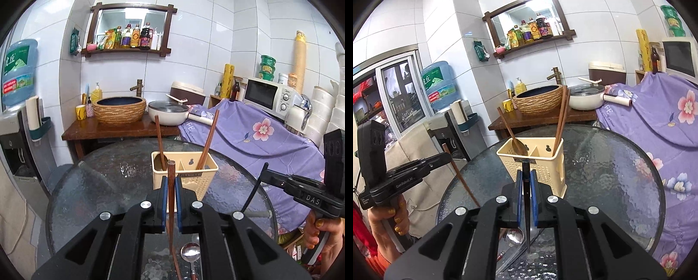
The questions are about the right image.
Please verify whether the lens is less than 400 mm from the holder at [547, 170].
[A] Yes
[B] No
[A] Yes

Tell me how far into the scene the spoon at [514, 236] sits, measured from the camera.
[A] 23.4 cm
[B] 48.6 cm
[A] 23.4 cm

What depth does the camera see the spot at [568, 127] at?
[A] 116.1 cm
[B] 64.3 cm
[B] 64.3 cm

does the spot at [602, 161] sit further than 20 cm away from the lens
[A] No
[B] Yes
[B] Yes

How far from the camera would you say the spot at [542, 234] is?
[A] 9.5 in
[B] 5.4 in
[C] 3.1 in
[A] 9.5 in

